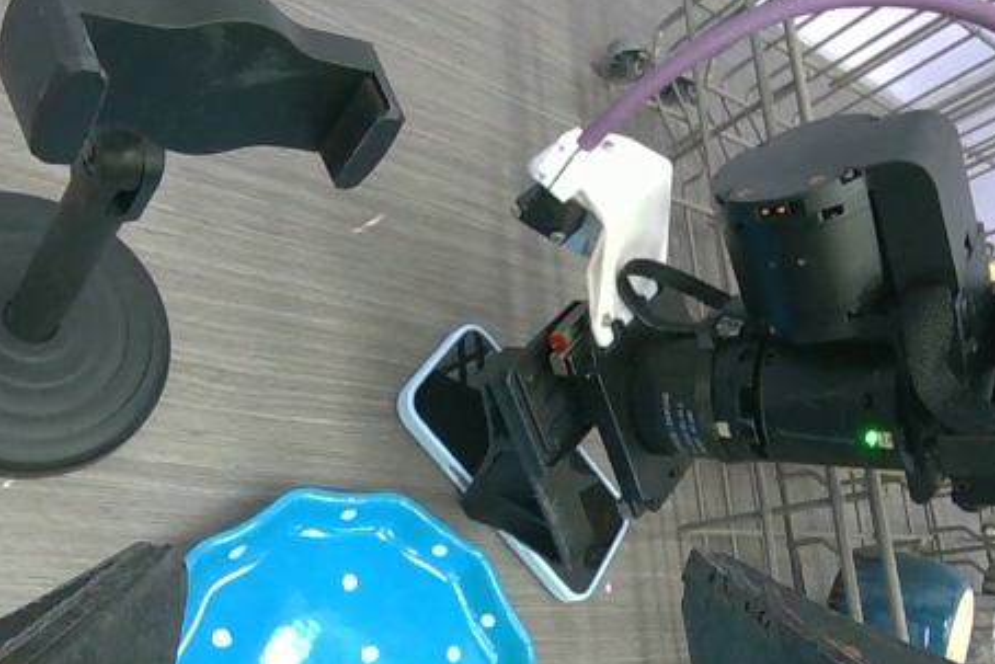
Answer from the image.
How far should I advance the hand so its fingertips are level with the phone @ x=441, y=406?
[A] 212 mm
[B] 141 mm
[A] 212 mm
